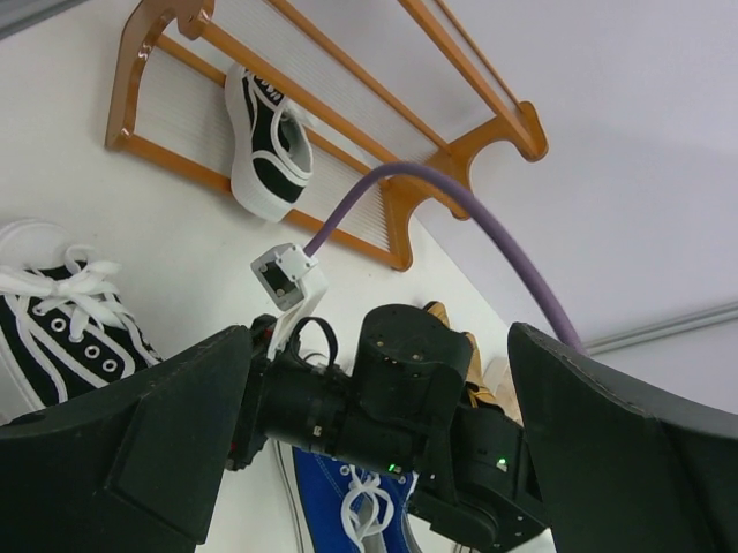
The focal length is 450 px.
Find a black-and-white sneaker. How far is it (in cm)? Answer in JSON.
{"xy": [272, 158], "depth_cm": 49.7}
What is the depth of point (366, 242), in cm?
73.1
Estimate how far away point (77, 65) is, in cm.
45.7
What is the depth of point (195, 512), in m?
0.11
